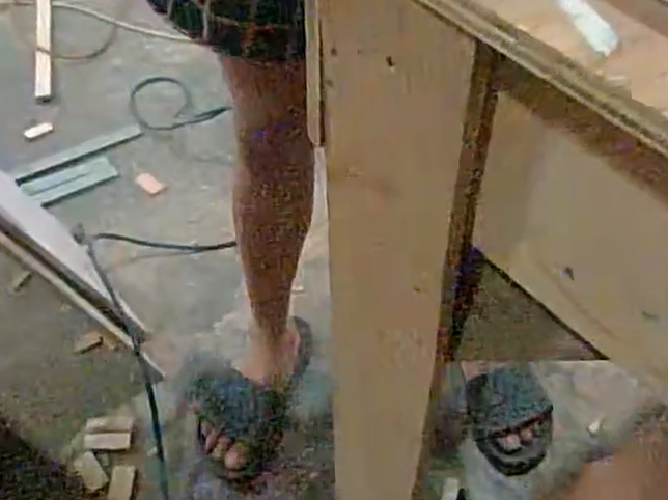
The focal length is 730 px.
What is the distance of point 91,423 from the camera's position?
3.452 ft

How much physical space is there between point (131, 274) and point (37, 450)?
32.5 cm

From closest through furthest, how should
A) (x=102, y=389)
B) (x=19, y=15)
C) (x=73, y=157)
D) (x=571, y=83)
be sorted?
(x=571, y=83) → (x=102, y=389) → (x=73, y=157) → (x=19, y=15)

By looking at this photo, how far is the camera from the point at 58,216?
132.9 centimetres

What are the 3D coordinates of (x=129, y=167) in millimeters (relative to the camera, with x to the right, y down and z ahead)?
(-401, -161, 1419)

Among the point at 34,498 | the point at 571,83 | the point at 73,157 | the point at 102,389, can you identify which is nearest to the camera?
the point at 571,83

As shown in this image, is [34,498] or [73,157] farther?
[73,157]

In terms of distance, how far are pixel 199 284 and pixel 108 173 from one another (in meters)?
0.34

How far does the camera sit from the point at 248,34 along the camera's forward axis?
604mm

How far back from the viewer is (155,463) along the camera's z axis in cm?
99.1

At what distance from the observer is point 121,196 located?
55.24 inches

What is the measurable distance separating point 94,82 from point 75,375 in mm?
791

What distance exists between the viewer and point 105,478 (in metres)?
0.99

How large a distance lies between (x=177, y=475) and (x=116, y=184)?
64.3 centimetres

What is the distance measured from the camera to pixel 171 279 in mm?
1230

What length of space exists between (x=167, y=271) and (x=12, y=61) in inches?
29.12

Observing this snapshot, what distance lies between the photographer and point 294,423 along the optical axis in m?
1.01

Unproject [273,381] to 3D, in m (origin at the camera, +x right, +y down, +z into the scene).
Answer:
(-0.086, 0.186, 1.031)

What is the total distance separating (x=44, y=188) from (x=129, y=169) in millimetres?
170

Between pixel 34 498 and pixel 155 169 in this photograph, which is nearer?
pixel 34 498

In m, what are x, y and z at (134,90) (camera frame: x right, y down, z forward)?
(-0.439, -0.349, 1.597)

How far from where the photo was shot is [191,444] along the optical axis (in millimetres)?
1005

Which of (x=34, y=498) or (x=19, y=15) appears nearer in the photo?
(x=34, y=498)
